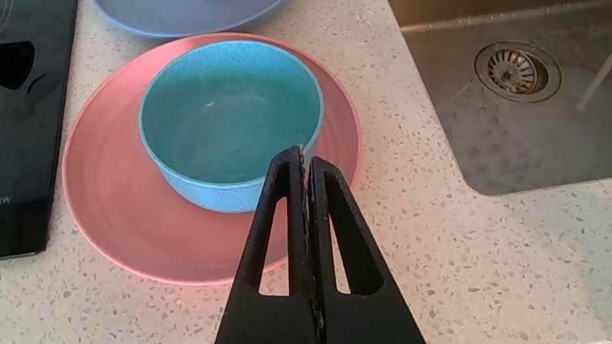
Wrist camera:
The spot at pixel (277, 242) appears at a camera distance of 25.3cm.
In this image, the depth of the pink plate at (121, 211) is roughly 27.4cm.
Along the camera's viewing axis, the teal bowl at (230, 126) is 30.4cm out.
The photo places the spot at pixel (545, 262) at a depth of 28.0cm.
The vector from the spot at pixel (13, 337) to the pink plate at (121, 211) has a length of 10.0cm.
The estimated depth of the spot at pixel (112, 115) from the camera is 30.9cm.
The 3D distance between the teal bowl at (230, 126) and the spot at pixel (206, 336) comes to 14.0cm.
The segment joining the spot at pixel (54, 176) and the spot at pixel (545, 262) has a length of 33.2cm.
